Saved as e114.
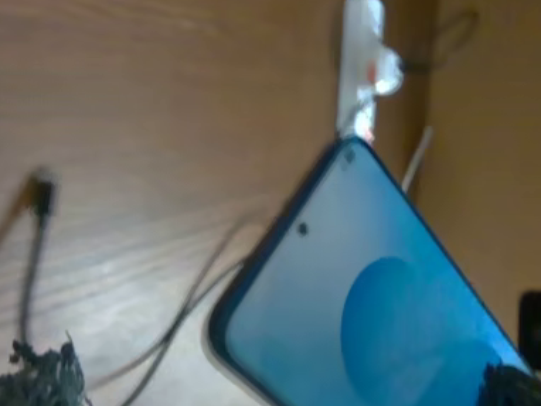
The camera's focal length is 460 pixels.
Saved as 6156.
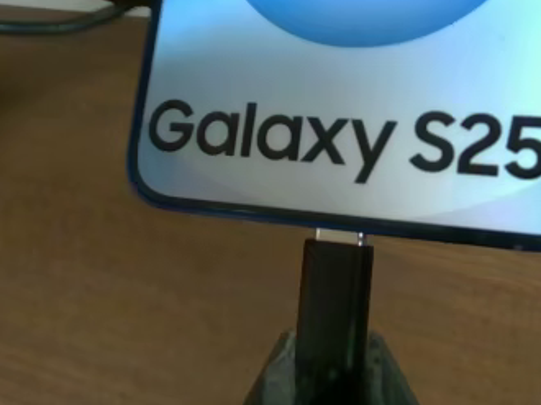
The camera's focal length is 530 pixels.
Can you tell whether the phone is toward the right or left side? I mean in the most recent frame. right
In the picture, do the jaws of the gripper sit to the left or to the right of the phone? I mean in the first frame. left
